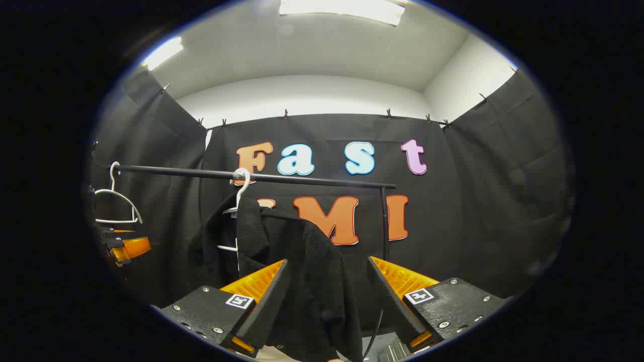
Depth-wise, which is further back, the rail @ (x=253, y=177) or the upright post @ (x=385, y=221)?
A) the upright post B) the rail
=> A
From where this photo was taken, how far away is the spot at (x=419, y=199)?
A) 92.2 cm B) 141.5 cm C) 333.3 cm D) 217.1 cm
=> A
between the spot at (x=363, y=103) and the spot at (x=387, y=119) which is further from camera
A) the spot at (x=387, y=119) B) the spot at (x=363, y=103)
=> B
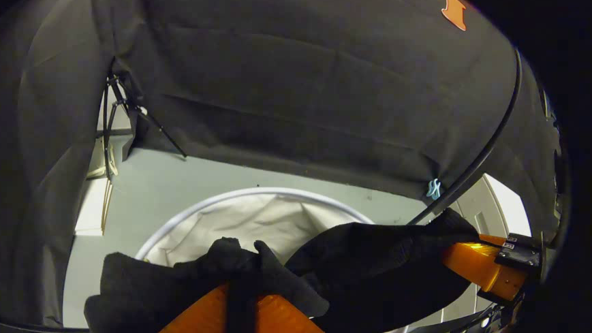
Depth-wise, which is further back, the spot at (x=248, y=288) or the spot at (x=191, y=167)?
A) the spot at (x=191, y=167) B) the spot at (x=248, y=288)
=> A
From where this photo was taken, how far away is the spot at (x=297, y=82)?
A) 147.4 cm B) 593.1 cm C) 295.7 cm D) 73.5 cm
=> D
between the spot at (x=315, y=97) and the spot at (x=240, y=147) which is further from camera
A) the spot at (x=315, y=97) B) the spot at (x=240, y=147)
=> B
